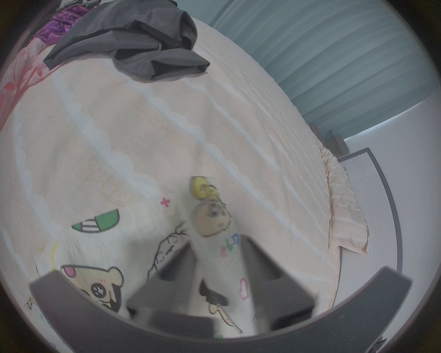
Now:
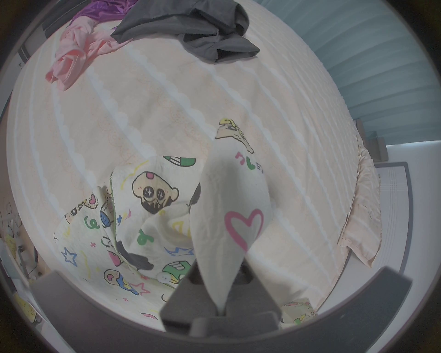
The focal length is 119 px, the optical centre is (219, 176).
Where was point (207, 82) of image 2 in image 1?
[138, 108]
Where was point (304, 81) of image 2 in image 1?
[261, 96]
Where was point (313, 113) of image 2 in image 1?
[276, 129]
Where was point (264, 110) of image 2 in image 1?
[223, 136]
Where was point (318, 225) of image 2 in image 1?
[309, 246]
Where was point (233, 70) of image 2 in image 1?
[176, 89]
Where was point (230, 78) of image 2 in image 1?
[172, 99]
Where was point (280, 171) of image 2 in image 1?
[258, 212]
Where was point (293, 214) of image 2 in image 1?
[283, 253]
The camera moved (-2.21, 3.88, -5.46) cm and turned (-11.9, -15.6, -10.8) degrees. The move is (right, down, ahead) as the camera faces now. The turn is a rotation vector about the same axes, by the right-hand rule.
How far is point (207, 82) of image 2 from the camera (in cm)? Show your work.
Same point in image 1: (138, 108)
Lens distortion: too large to triangulate
Estimated depth ≈ 15.2 cm
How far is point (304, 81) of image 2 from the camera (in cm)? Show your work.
Same point in image 1: (261, 96)
Lens distortion: too large to triangulate
Estimated depth ≈ 26.3 cm
